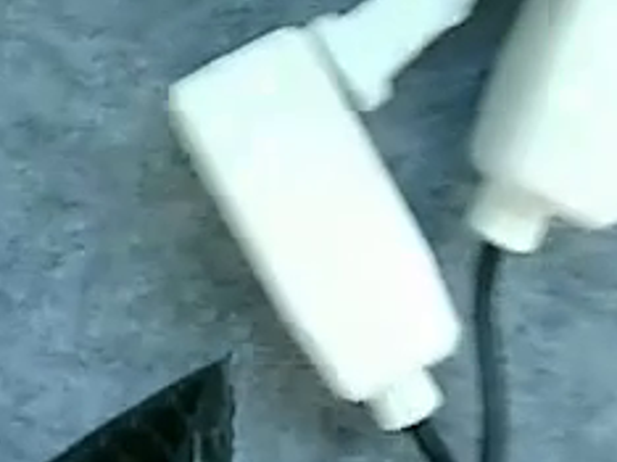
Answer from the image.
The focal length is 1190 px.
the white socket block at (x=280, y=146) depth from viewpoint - 15.0 centimeters.
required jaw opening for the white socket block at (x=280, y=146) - 2.1 centimeters.
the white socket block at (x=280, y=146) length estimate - 5.5 centimeters.
